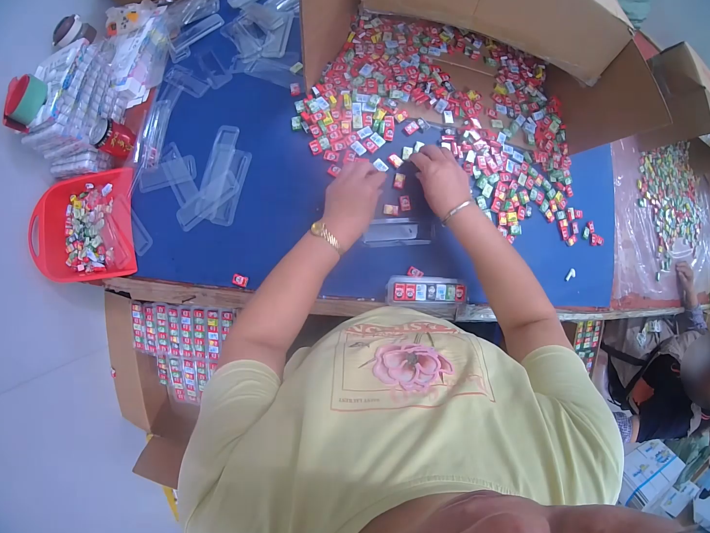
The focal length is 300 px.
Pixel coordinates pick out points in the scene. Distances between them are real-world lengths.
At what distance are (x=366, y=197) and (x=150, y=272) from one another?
441 mm

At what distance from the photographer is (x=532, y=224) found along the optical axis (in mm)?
522

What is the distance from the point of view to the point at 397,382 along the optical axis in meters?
0.255

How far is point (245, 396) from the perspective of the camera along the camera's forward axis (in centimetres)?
25.1

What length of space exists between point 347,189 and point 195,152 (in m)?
0.309

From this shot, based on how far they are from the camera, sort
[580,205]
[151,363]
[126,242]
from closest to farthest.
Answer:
[126,242], [580,205], [151,363]

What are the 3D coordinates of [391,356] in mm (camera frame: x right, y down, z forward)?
(36, 89, 285)

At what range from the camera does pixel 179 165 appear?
477mm

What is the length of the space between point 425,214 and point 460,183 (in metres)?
0.109

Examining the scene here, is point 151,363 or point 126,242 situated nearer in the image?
point 126,242

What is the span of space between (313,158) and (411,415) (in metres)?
0.431

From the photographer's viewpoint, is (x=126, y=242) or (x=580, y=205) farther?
(x=580, y=205)

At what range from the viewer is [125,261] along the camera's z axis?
1.572 ft

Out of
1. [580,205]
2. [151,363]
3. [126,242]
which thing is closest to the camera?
[126,242]

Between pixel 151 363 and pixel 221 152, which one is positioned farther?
pixel 151 363

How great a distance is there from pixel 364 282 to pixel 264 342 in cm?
22.9

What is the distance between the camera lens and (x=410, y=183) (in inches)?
19.97

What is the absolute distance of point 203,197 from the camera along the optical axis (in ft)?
1.582

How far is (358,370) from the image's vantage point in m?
0.268

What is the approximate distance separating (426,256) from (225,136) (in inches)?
16.98

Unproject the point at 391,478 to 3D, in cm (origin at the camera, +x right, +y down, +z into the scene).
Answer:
(2.4, 14.0, 16.2)

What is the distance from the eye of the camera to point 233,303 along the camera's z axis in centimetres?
47.7

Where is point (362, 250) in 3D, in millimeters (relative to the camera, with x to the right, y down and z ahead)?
(12, -27, 518)
